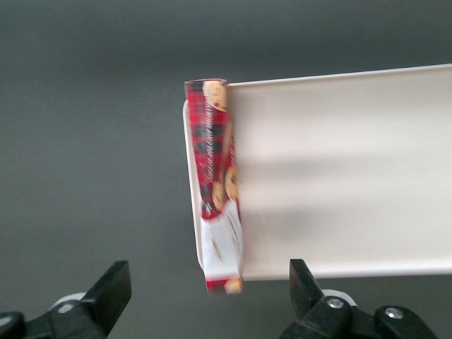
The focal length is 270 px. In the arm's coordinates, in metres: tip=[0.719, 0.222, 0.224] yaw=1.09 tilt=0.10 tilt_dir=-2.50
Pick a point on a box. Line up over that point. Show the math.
Box: at (215, 176)
Spot straight below the gripper: (230, 196)
Offset right in the picture ≈ -0.011 m
Offset up in the picture ≈ 0.032 m
Picture right, in the arm's axes = (cos(yaw), sin(yaw)) = (cos(1.09), sin(1.09)) = (0.462, 0.887)
Picture up, in the arm's axes = (-sin(yaw), cos(yaw)) = (-0.887, 0.462)
Move = offset right * picture right + offset up * picture up = -0.011 * (0.462, 0.887) + 0.032 * (-0.887, 0.462) = (-0.033, 0.005) m
Goal = tip + move = (0.719, 0.222) + (-0.033, 0.005) = (0.686, 0.227) m
Distance to move = sqrt((-0.033)^2 + 0.005^2) = 0.033 m
Lined up before the move (within 0.02 m)? 0.033 >= 0.02, so no
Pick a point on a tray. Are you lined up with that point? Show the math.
Tray: at (339, 176)
Spot straight below the gripper: (230, 196)
Offset right in the picture ≈ 0.143 m
Offset up in the picture ≈ 0.020 m
Picture right, in the arm's axes = (cos(yaw), sin(yaw)) = (cos(1.09), sin(1.09)) = (0.462, 0.887)
Picture up, in the arm's axes = (-sin(yaw), cos(yaw)) = (-0.887, 0.462)
Move = offset right * picture right + offset up * picture up = 0.143 * (0.462, 0.887) + 0.020 * (-0.887, 0.462) = (0.048, 0.136) m
Goal = tip + move = (0.719, 0.222) + (0.048, 0.136) = (0.767, 0.358) m
Distance to move = sqrt(0.048^2 + 0.136^2) = 0.144 m
Lined up (within 0.02 m)? 0.144 >= 0.02, so no
